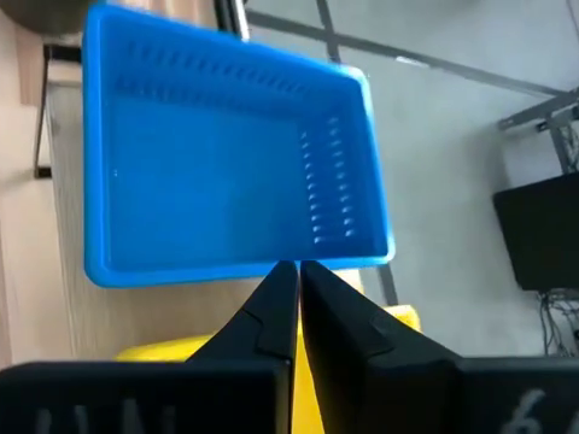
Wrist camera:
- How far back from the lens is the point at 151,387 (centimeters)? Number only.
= 3.5
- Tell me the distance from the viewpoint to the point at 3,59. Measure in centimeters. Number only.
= 32.3
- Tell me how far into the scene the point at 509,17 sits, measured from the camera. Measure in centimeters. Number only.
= 298.8
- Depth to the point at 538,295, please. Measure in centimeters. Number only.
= 228.3
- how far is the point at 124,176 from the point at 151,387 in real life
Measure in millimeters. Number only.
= 189
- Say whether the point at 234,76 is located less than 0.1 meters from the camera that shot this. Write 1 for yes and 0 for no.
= 0
